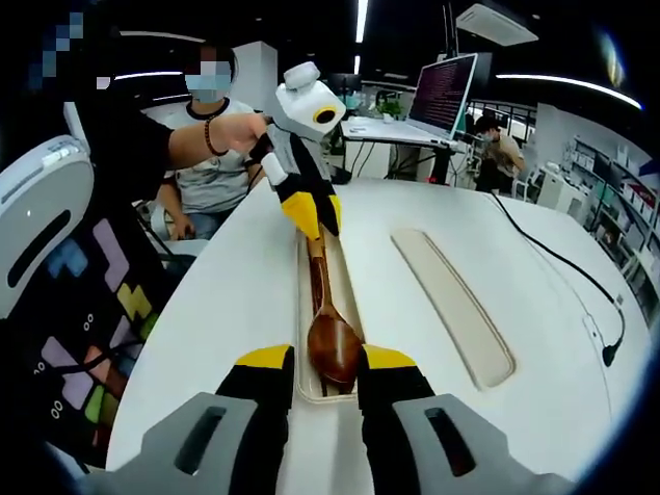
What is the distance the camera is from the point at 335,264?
0.249 m

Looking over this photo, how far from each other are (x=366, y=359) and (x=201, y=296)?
18.9 cm

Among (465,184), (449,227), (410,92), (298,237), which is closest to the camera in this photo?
(298,237)

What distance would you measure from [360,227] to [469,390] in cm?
25.2

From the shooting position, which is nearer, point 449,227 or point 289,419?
point 289,419

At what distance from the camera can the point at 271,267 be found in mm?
243

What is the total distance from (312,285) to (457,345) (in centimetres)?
15.5

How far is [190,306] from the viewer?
190 millimetres

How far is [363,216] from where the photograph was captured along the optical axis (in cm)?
34.1

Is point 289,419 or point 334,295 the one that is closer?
point 289,419

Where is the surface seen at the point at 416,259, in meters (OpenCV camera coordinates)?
(0.107, 0.015, 0.257)

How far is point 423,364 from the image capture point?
149mm

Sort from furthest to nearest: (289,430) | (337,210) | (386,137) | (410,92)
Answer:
(410,92) → (386,137) → (337,210) → (289,430)

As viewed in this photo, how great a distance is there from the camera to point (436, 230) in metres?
0.316

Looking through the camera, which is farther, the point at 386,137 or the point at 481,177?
the point at 481,177

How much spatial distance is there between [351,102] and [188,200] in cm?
353.5

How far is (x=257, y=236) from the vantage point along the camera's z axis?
0.962ft

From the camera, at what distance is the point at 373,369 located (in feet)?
0.270

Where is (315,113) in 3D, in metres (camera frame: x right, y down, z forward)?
(-0.015, -0.143, 0.204)

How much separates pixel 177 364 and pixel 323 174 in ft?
0.804

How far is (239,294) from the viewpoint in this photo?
0.208 meters

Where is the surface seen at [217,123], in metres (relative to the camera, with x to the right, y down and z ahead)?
(-0.162, -0.181, 0.251)

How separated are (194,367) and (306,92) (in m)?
0.286
